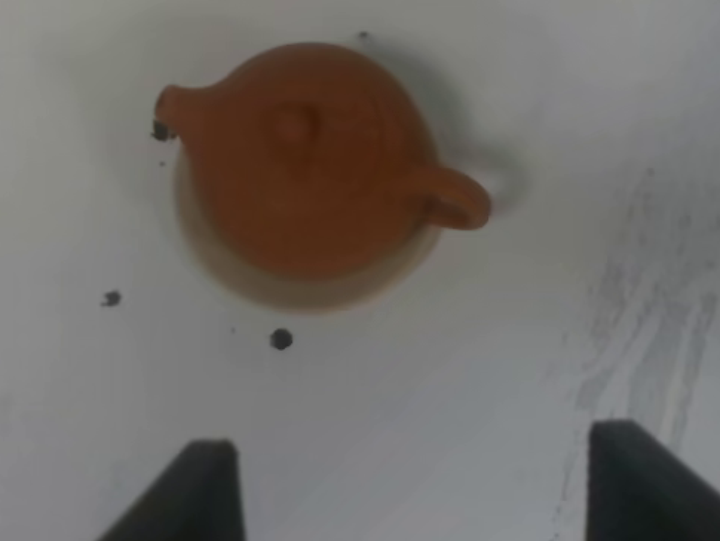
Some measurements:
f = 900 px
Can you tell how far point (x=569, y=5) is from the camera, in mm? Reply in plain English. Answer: From the lens, point (x=569, y=5) is about 385 millimeters away.
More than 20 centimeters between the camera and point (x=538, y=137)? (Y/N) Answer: Y
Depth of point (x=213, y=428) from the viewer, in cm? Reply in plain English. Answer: In camera coordinates, point (x=213, y=428) has a depth of 35.7 centimeters.
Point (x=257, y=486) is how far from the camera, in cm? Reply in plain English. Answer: Relative to the camera, point (x=257, y=486) sits at a depth of 35.2 centimeters.
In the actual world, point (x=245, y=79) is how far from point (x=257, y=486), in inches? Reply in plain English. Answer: From point (x=245, y=79) to point (x=257, y=486) it is 6.1 inches.
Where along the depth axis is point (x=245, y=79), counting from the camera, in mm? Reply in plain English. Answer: The range from the camera to point (x=245, y=79) is 314 millimeters.
